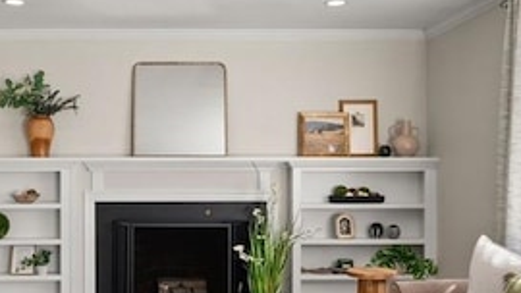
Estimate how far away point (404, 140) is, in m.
5.57
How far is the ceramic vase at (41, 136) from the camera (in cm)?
554.3
